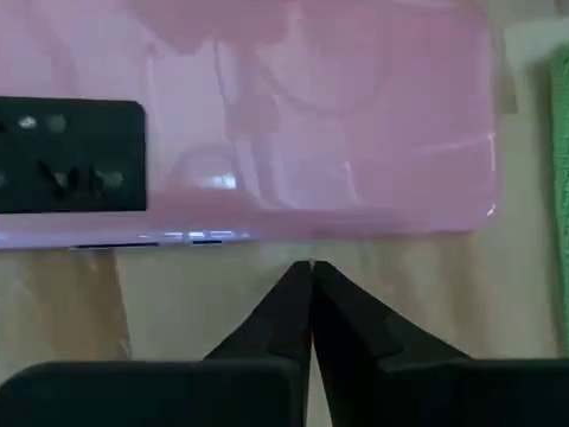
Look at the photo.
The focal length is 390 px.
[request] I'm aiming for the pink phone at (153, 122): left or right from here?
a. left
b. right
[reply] a
